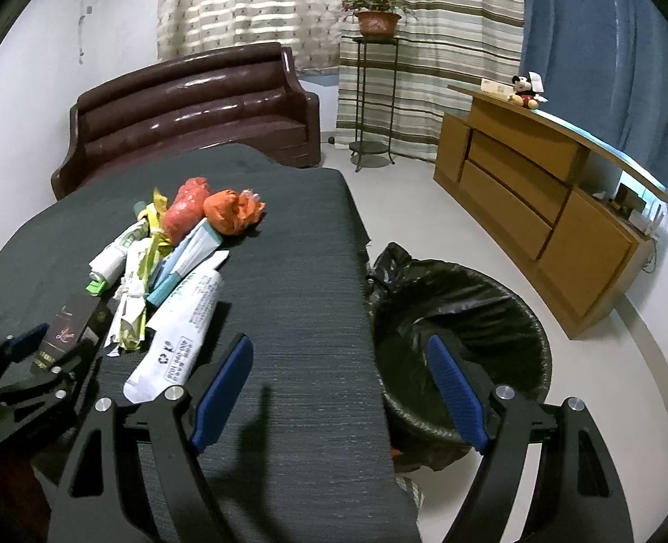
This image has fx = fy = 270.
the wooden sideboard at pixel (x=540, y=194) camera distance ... 803 millimetres
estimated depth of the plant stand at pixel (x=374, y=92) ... 1634 millimetres
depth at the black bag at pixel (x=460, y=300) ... 351 millimetres
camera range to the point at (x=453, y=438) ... 186 millimetres
